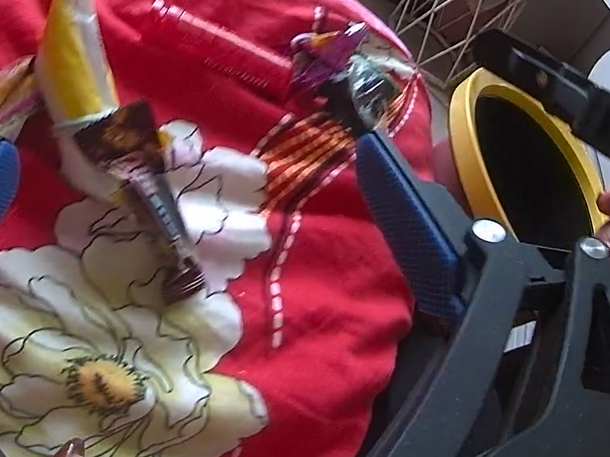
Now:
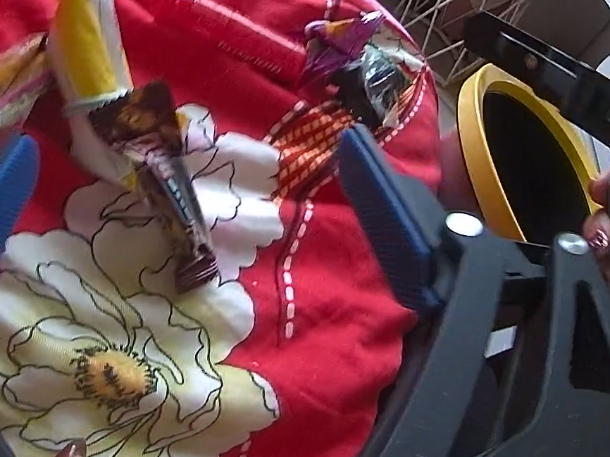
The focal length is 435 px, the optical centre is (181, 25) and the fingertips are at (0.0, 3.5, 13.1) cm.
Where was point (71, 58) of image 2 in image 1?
[57, 81]
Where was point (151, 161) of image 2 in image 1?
[134, 179]
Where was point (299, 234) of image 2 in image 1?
[286, 245]
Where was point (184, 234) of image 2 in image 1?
[169, 249]
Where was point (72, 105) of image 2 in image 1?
[59, 126]
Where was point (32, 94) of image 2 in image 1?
[22, 115]
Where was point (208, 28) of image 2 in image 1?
[193, 45]
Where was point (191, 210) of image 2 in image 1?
[175, 225]
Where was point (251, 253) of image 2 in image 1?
[238, 265]
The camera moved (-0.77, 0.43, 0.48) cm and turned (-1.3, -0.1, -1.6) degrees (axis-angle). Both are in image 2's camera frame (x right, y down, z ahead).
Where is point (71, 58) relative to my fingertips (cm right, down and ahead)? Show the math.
In image 1: (57, 81)
Lens distortion: too large to triangulate
Depth by eye: about 17.1 cm
Right of the camera = (x - centre x) * depth / focal length = (71 - 181) * 17.1 / 435 = -4.3 cm
Down from the camera = (y - centre y) * depth / focal length = (58 - 25) * 17.1 / 435 = 1.3 cm
From the fingertips = (right, down, depth) - fingertips = (-4.3, 1.3, 17.1) - (0.0, 3.5, 13.1) = (-4.3, -2.2, 4.0) cm
Between the fingers? no
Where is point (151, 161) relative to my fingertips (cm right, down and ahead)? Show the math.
In image 1: (134, 179)
Lens distortion: small
With the camera's turn undone = (134, 179) rotated by (1.3, 0.1, 1.6) degrees = (131, 167)
Parallax in x = 131 - 151 = -20 px
Pixels from centre = 131 - 181 = -50 px
Depth = (focal length * move right - pixels from centre * move ahead) / parallax = (435 * (-0.77) - (-50) * 0.48) / (-20) = (-334.95 - (-24)) / (-20) = -310.95 / (-20) = 15.5 cm
Right of the camera: about -1.1 cm
Down from the camera: about 5.1 cm
From the fingertips = (right, down, depth) - fingertips = (-1.1, 5.1, 15.5) - (0.0, 3.5, 13.1) = (-1.1, 1.6, 2.4) cm
Between the fingers? no
